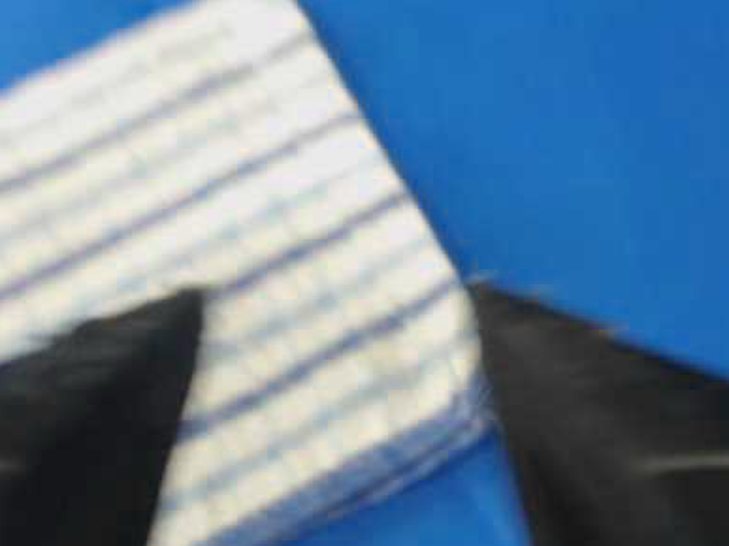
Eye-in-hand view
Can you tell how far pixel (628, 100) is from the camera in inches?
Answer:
Close to 12.7 inches.
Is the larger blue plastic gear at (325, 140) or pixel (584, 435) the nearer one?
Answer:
This image doesn't seem to have a larger blue plastic gear in it.
